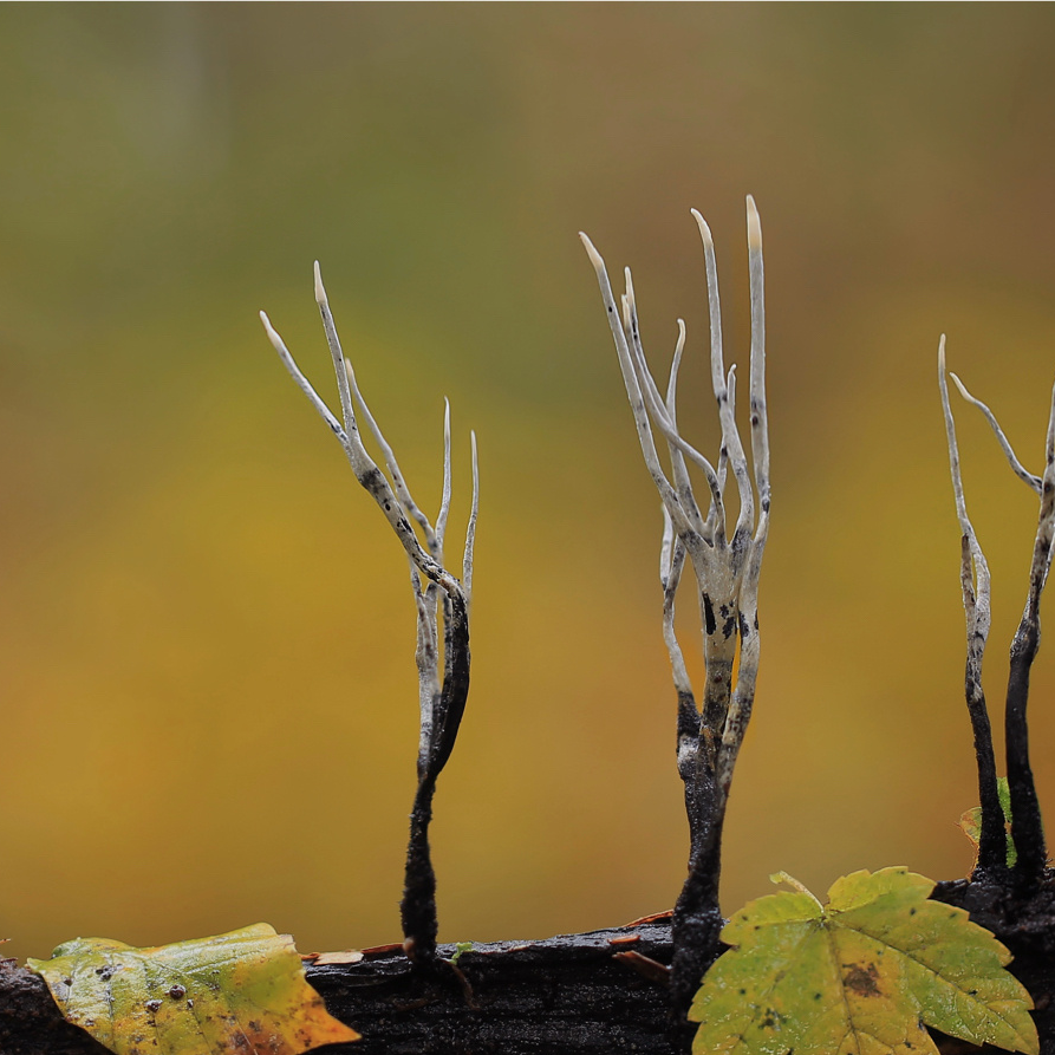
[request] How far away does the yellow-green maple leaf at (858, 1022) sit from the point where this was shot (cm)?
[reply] 8.9 centimetres
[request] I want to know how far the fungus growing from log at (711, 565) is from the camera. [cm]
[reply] 9.4 centimetres
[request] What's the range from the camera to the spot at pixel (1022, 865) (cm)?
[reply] 9.3 centimetres
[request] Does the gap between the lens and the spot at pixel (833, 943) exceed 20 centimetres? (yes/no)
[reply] No
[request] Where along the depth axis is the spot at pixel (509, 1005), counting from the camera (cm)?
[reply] 9.7 centimetres
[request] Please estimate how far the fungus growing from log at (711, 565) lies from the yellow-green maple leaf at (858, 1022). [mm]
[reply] 33 millimetres
